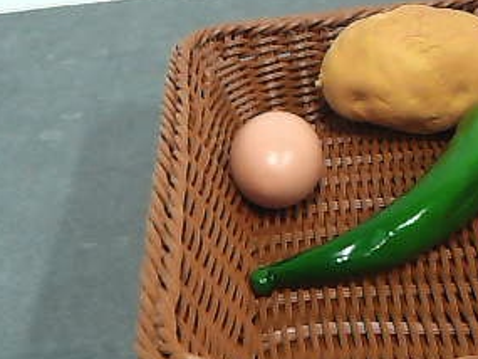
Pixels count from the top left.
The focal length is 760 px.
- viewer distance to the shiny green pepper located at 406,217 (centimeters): 31
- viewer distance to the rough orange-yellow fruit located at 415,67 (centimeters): 37
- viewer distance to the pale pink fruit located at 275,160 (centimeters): 34
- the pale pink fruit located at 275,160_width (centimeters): 4
